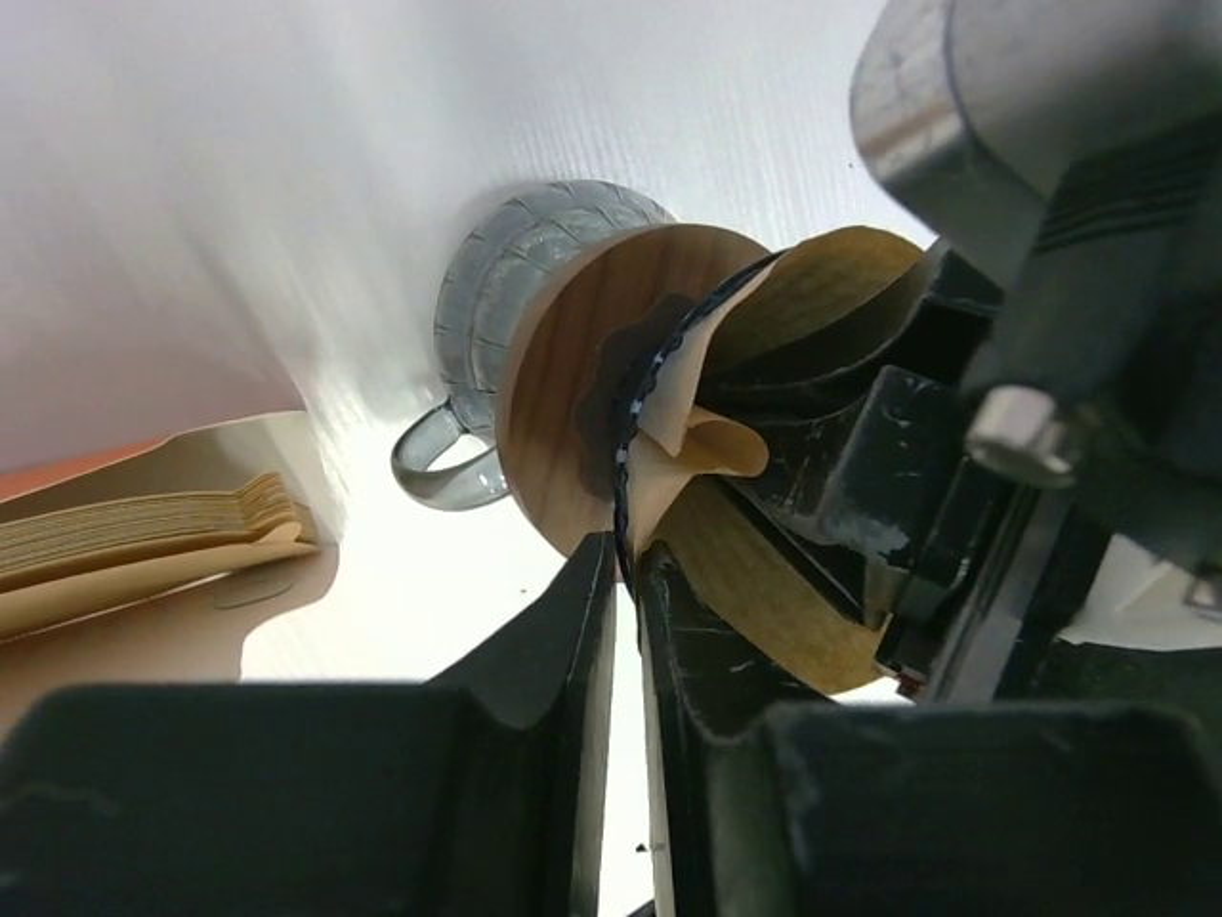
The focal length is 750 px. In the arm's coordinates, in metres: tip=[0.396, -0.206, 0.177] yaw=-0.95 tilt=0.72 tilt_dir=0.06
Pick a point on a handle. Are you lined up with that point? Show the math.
Handle: pixel (468, 486)
Going straight down, the gripper lands at: (552, 491)
Offset right in the picture ≈ -0.002 m
Offset up in the picture ≈ -0.024 m
Picture right, in the arm's axes = (cos(yaw), sin(yaw)) = (cos(-0.95), sin(-0.95)) = (0.582, -0.813)
Picture up, in the arm's axes = (-sin(yaw), cos(yaw)) = (0.813, 0.582)
Move = offset right · picture right + offset up · picture up = -0.002 · (0.582, -0.813) + (-0.024) · (0.813, 0.582) = (-0.021, -0.012) m
Goal = tip + move = (0.396, -0.206) + (-0.021, -0.012) = (0.375, -0.218) m
Distance to move = √((-0.021)² + (-0.012)²) = 0.024 m
Lined up (within 0.02 m)? 0.024 ≥ 0.02, so no
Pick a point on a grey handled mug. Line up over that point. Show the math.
Grey handled mug: pixel (506, 262)
Going straight down, the gripper lands at: (552, 491)
Offset right in the picture ≈ 0.016 m, after correcting for the viewing angle (in raw pixels, the point is left of the landing spot)
Offset up in the picture ≈ 0.055 m
Picture right, in the arm's axes = (cos(yaw), sin(yaw)) = (cos(-0.95), sin(-0.95)) = (0.582, -0.813)
Picture up, in the arm's axes = (-sin(yaw), cos(yaw)) = (0.813, 0.582)
Move = offset right · picture right + offset up · picture up = 0.016 · (0.582, -0.813) + 0.055 · (0.813, 0.582) = (0.054, 0.019) m
Goal = tip + move = (0.396, -0.206) + (0.054, 0.019) = (0.450, -0.187) m
Distance to move = √(0.054² + 0.019²) = 0.057 m
Already lined up (within 0.02 m)? 0.057 ≥ 0.02, so no
